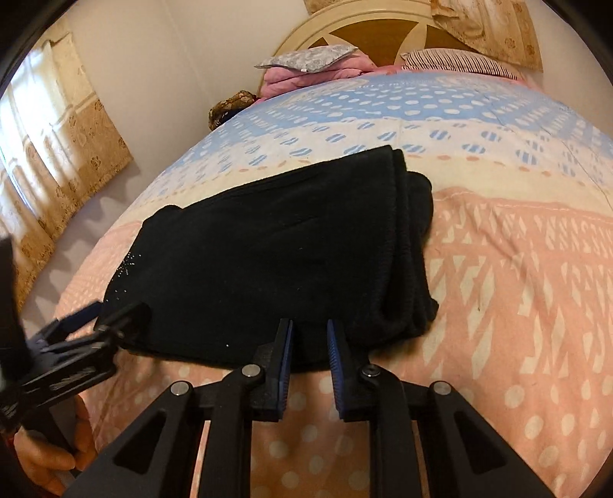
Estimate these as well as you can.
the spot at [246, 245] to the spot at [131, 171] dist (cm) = 157
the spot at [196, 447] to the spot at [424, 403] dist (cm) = 7
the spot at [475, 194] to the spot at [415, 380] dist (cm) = 15
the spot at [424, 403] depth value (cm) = 6
